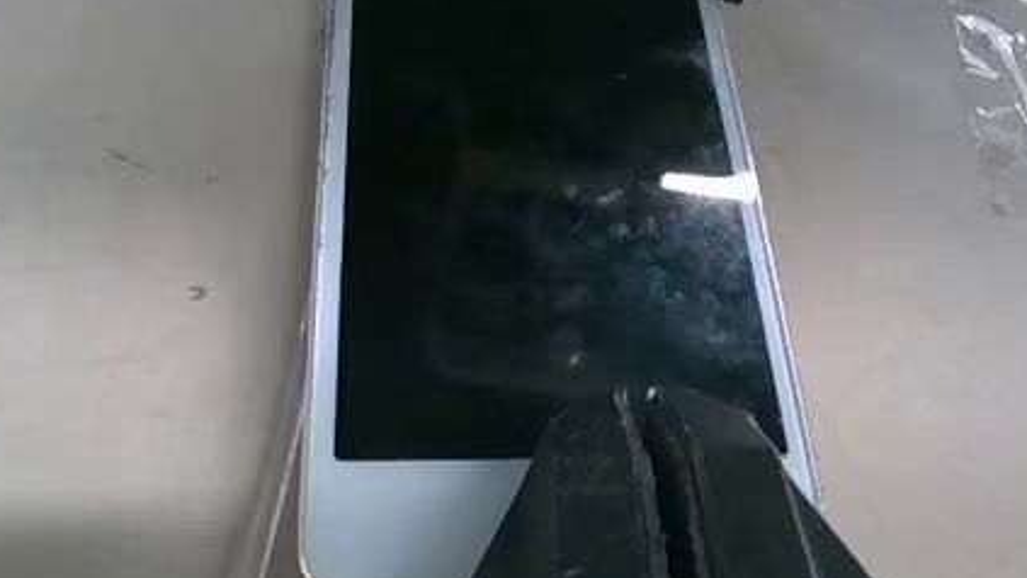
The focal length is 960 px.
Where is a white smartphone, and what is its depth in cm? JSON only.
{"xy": [540, 222], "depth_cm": 12.2}
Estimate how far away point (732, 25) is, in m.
0.157
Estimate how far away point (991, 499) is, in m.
0.118
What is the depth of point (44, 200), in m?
0.121
